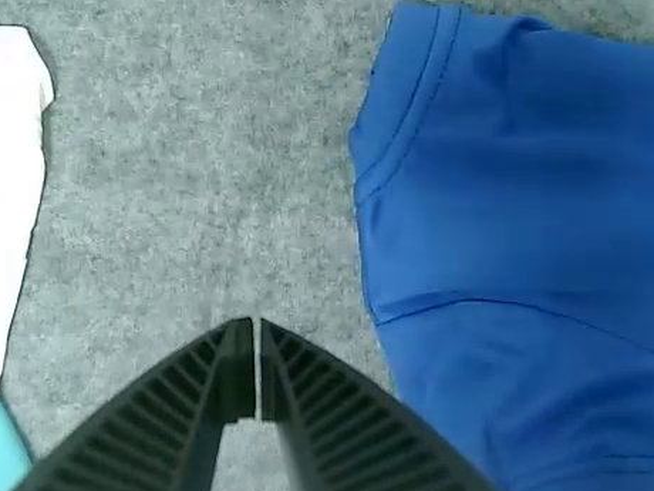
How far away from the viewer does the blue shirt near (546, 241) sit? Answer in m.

0.251

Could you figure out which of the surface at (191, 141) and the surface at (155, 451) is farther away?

surface at (191, 141)

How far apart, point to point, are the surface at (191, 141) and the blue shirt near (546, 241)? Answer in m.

0.147

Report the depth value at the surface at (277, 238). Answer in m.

0.267

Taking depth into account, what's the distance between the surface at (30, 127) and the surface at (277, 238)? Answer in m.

0.112

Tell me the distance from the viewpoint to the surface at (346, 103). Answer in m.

0.265

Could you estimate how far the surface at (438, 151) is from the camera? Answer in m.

0.245

